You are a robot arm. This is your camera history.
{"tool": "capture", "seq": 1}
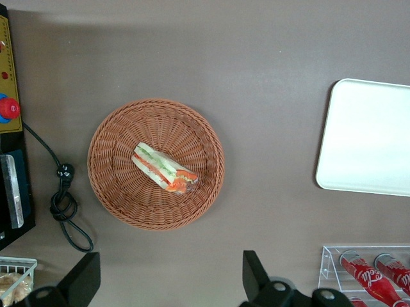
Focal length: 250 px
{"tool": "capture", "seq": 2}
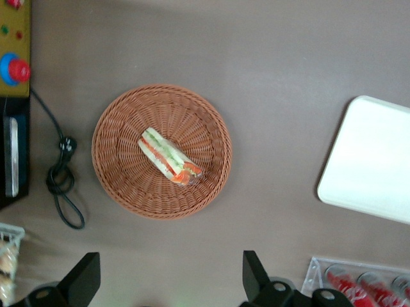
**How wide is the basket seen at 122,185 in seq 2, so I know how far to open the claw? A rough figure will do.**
291 mm

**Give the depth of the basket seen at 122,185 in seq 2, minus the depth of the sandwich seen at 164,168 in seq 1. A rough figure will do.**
79 mm

